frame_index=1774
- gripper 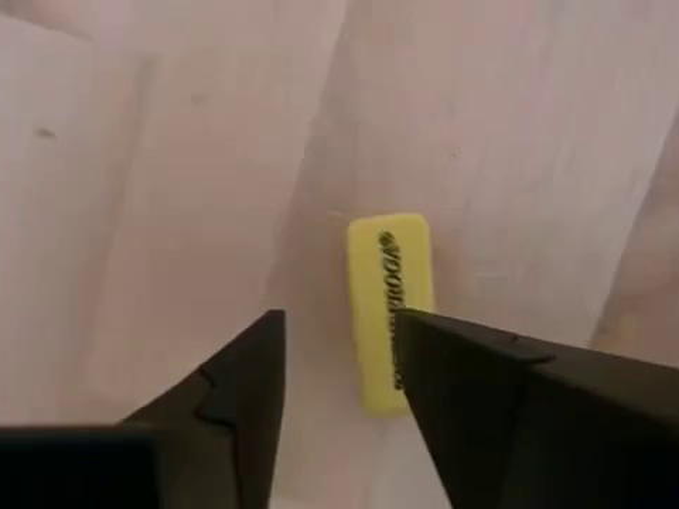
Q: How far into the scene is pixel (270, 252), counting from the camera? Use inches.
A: 5 inches
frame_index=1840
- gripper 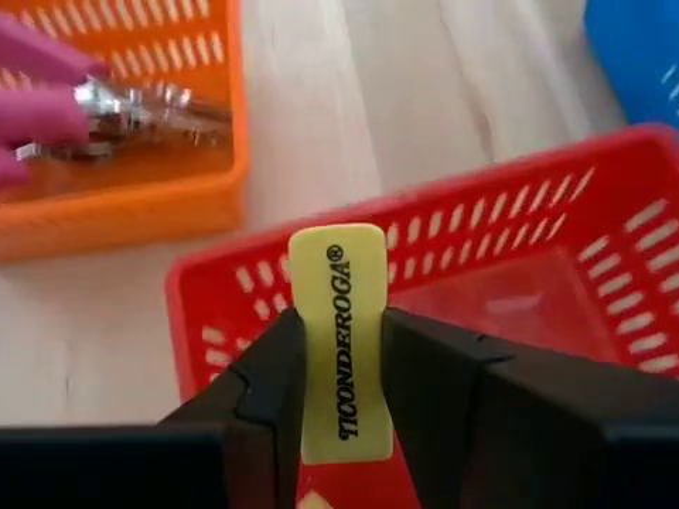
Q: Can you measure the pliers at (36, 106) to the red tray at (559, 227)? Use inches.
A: 8 inches
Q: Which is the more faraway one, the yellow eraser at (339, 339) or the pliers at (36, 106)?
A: The pliers
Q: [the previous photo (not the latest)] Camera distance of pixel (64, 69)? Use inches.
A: 5 inches
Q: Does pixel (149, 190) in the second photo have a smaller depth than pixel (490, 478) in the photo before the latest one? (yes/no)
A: No
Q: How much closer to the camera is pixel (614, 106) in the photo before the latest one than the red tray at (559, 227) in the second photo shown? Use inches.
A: 2 inches
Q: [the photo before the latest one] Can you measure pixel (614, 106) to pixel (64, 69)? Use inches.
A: 6 inches
